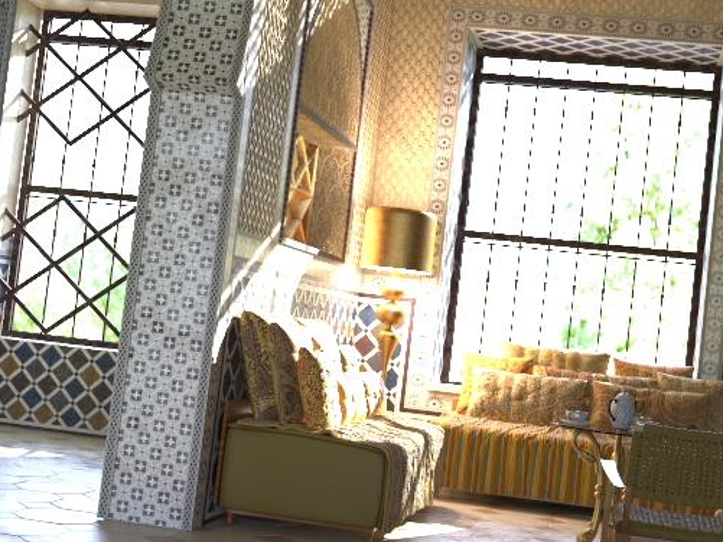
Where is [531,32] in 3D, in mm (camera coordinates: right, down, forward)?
(1859, -2606, 13854)

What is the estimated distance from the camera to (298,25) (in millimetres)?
10444

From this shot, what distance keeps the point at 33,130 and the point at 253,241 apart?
667 centimetres

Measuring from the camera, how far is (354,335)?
13.9m

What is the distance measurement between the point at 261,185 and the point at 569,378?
15.0ft

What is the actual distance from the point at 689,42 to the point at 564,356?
3609 millimetres

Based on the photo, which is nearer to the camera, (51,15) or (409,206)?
(409,206)

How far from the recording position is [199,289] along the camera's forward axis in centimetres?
914

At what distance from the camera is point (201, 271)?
914 cm

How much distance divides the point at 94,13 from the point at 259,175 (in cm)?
660

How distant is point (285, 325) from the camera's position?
10.1 meters

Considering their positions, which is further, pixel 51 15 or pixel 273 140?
pixel 51 15

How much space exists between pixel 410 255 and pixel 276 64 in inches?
134

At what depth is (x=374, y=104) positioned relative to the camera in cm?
1366

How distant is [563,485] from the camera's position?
12.1 metres

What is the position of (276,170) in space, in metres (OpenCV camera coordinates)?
(-0.68, -0.81, 10.30)

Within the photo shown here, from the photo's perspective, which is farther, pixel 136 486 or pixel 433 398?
pixel 433 398

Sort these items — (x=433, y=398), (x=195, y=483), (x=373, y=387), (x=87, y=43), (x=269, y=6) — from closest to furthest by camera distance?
(x=195, y=483), (x=269, y=6), (x=373, y=387), (x=433, y=398), (x=87, y=43)

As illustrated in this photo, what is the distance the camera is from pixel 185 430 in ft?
29.8

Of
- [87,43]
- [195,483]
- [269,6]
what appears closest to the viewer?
[195,483]

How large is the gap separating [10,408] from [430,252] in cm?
531

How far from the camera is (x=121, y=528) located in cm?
890

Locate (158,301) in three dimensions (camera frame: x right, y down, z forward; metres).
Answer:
(-1.45, 0.22, 9.19)
